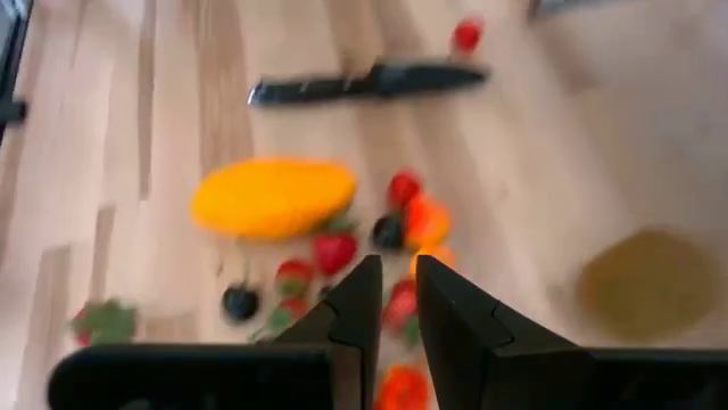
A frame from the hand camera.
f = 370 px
Q1. False or true: from the camera, it is false that the red strawberry at pixel (334, 246) is right of the red ball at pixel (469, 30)?
Options: true | false
A1. true

Q2. Claim one: the red ball sits left of the red strawberry at pixel (334, 246). Claim two: the red ball sits right of the red strawberry at pixel (334, 246). Which claim is true, the second claim or the first claim?
Options: the first claim | the second claim
A2. the second claim

Q3. If a horizontal line sweeps down the photo from its top edge, which would it touch first, the red strawberry at pixel (334, 246) or the red ball?
Options: the red strawberry | the red ball
A3. the red ball

Q4. Zoomed in at the bottom of this image and scrolling up, which of the red ball or the red strawberry at pixel (334, 246) comes into view first?
Options: the red ball | the red strawberry
A4. the red strawberry

